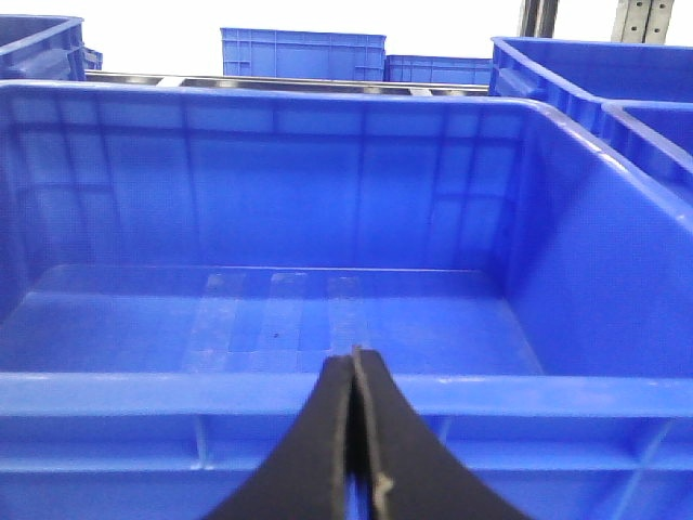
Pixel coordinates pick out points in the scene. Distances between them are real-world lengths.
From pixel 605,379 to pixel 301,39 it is 111.9cm.
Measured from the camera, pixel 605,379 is 15.1cm away.
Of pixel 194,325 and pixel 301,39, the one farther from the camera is pixel 301,39.
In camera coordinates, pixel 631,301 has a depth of 27.6cm.
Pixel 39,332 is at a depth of 38.4cm.
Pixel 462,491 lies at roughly 6.6cm from the camera.
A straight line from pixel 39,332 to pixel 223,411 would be 31.0cm long.
